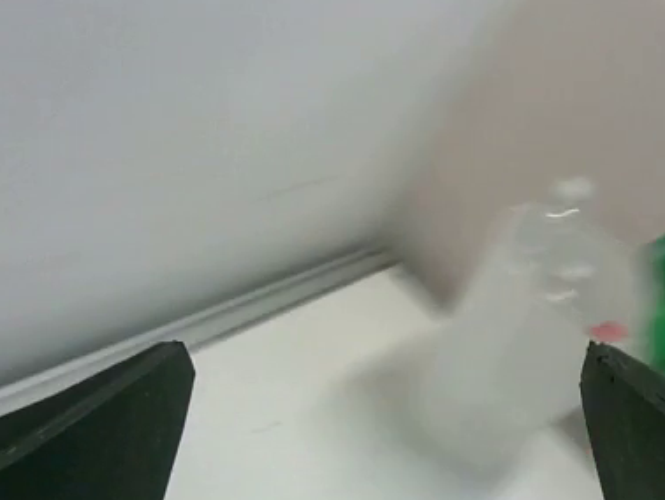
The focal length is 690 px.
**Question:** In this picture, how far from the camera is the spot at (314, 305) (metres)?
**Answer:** 0.961

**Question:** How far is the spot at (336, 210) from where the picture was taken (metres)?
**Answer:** 0.996

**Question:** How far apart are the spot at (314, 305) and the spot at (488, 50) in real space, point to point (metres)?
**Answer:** 0.445

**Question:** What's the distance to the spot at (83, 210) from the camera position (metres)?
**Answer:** 0.645

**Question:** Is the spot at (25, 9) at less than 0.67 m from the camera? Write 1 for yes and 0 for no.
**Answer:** 1

